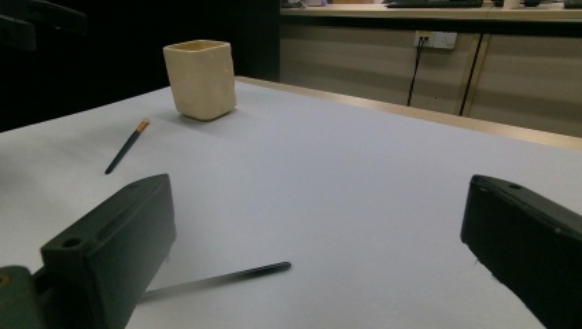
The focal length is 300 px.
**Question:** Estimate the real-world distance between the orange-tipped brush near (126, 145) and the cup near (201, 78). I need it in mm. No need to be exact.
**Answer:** 141 mm

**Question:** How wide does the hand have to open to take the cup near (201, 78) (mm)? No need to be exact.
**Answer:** 101 mm

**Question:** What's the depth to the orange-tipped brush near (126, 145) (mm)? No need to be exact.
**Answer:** 408 mm

